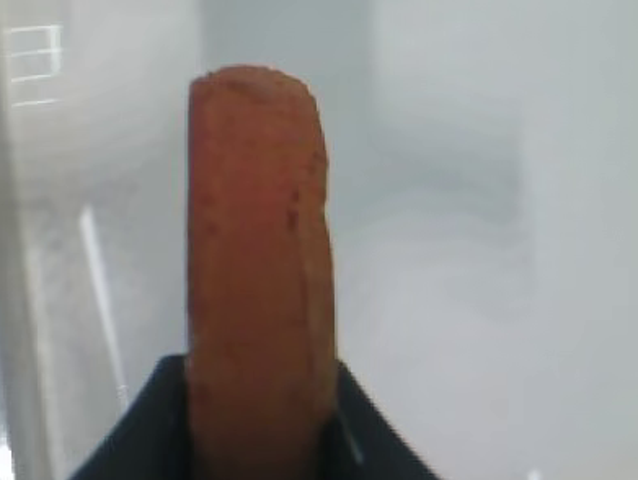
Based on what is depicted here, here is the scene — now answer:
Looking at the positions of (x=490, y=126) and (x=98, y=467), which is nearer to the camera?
(x=98, y=467)

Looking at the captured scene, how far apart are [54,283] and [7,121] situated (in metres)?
0.048

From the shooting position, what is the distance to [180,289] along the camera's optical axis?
0.234 m

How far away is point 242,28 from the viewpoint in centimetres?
21.6

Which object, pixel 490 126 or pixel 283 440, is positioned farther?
pixel 490 126

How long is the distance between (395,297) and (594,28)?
0.098m

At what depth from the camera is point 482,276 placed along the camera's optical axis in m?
0.255

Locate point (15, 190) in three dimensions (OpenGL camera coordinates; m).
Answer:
(-0.084, 0.014, -0.214)

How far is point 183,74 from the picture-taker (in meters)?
0.216

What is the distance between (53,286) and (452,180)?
0.399 feet

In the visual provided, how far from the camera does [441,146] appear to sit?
23.9cm

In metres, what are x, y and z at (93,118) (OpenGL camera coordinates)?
(-0.062, 0.033, -0.214)

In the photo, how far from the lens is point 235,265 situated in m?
0.093

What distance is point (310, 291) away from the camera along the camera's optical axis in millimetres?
94

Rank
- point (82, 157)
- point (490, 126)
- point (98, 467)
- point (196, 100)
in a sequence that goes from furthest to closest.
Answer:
point (490, 126), point (82, 157), point (196, 100), point (98, 467)

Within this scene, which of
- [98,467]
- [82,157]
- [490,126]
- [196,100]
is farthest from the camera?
[490,126]

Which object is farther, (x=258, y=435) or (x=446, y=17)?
(x=446, y=17)

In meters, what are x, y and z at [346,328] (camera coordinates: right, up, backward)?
(0.008, -0.027, -0.251)

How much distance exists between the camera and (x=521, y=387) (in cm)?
27.1

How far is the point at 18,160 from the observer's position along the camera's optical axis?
0.213 m

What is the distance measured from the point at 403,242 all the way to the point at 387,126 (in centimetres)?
3.6

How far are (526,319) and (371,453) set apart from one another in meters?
0.184

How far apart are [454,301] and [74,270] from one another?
0.117 meters
